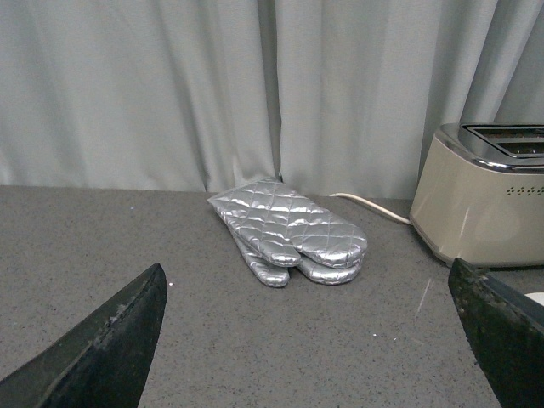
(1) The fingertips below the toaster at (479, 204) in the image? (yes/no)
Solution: Yes.
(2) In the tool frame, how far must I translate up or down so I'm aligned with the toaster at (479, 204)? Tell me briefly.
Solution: Shift 152 millimetres down.
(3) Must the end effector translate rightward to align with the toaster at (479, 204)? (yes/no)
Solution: Yes.
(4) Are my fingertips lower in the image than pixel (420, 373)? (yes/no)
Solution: No.
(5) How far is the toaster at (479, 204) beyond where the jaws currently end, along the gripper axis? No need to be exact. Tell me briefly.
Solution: The toaster at (479, 204): 313 millimetres.
